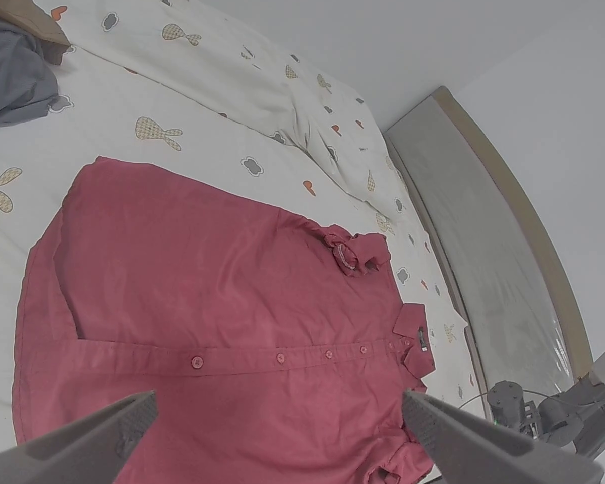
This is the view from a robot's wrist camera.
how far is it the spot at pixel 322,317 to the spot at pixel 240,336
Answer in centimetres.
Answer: 15.6 centimeters
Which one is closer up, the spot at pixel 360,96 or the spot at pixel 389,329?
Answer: The spot at pixel 389,329
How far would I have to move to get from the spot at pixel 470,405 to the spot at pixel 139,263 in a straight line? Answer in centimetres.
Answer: 95.1 centimeters
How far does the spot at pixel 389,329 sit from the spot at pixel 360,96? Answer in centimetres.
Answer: 108.8 centimeters
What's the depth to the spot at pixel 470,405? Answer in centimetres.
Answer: 65.0 centimeters
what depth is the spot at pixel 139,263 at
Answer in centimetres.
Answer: 24.2 centimeters
